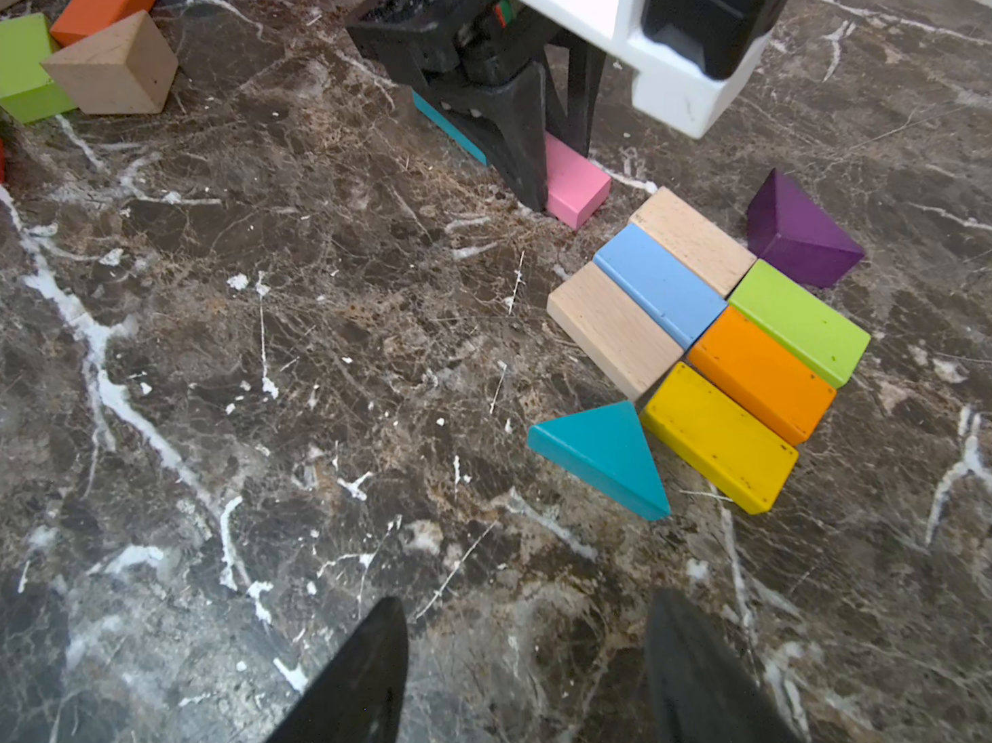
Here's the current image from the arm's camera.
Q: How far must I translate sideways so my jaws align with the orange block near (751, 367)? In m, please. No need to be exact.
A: Right: 0.10 meters.
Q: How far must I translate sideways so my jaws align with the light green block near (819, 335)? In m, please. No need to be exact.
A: Right: 0.13 meters.
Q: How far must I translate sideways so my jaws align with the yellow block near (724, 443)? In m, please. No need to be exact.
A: Right: 0.08 meters.
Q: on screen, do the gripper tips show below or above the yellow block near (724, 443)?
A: Below.
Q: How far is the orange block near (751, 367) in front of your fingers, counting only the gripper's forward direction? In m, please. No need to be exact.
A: ~0.12 meters.
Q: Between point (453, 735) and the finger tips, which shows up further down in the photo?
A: Point (453, 735).
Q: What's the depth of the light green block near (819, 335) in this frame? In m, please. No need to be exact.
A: ~0.21 meters.
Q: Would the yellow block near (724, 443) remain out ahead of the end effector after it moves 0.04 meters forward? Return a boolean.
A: True
